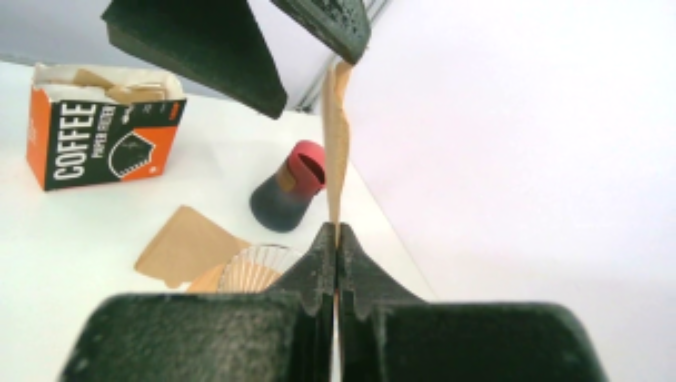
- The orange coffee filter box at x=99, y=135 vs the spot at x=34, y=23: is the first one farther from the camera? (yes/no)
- No
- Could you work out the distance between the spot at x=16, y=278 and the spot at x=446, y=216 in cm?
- 62.2 cm
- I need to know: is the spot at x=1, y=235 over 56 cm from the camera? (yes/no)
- No
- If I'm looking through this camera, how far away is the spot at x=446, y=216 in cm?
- 67.5 cm
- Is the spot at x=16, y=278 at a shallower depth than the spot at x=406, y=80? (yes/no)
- Yes
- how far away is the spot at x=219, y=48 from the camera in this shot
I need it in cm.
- 15.3 cm
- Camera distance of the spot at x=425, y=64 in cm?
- 69.2 cm
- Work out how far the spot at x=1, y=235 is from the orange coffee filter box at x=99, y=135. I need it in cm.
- 12.8 cm
